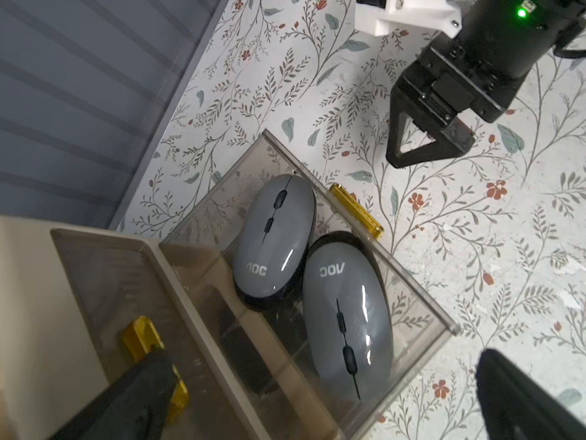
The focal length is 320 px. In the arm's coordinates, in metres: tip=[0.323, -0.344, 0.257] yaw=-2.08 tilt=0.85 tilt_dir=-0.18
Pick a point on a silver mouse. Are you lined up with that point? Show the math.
Silver mouse: pixel (345, 306)
Where the gripper would land if lowered vertically: (393, 327)
Offset right in the picture ≈ -0.029 m
Offset up in the picture ≈ 0.013 m
Picture right, in the arm's axes = (cos(yaw), sin(yaw)) = (cos(-2.08), sin(-2.08)) = (-0.487, -0.873)
Picture up, in the arm's axes = (-sin(yaw), cos(yaw)) = (0.873, -0.487)
Move = offset right · picture right + offset up · picture up = -0.029 · (-0.487, -0.873) + 0.013 · (0.873, -0.487) = (0.025, 0.019) m
New position = tip + move = (0.323, -0.344) + (0.025, 0.019) = (0.348, -0.325) m
Distance to move = √(0.025² + 0.019²) = 0.031 m
Lined up (within 0.02 m)? 0.031 ≥ 0.02, so no
